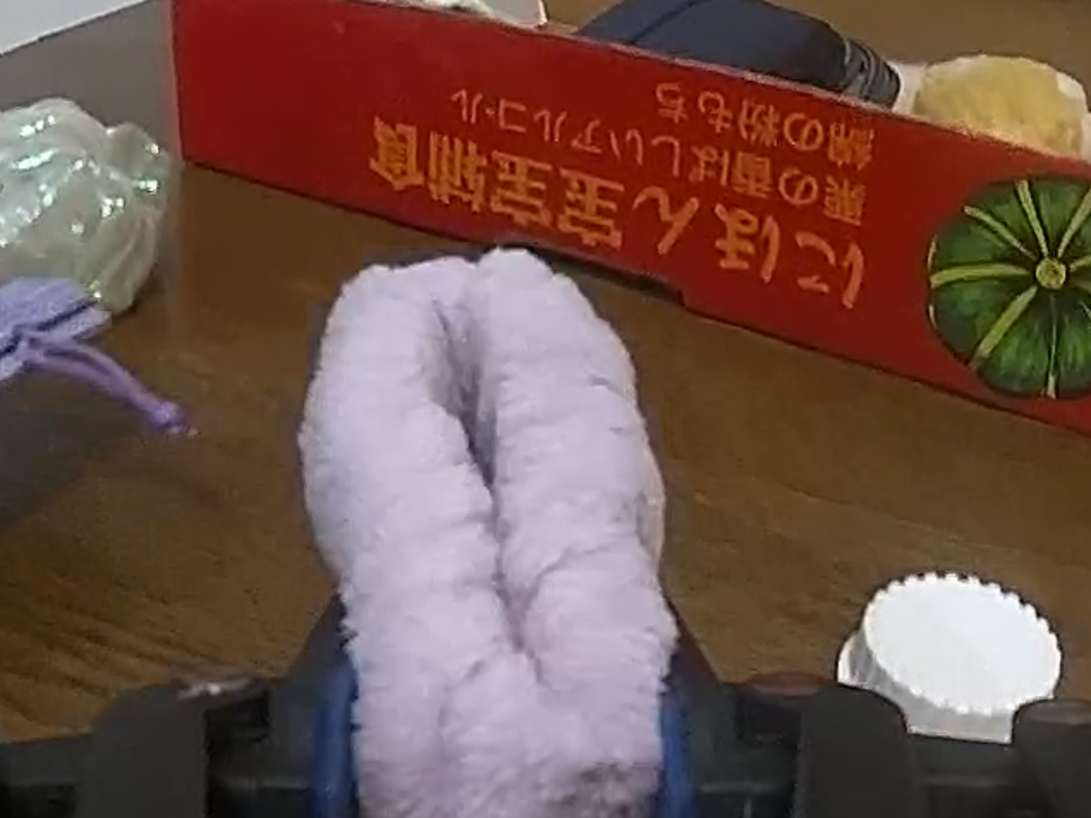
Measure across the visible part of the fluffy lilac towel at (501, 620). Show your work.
True size ≈ 3.0 cm
Endpoints: (347, 641), (664, 599)
Apparent size = √((664 - 347)² + (641 - 599)²) = 320 px
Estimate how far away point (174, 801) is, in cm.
7.8
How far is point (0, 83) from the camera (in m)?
0.516
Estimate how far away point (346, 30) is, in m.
0.369
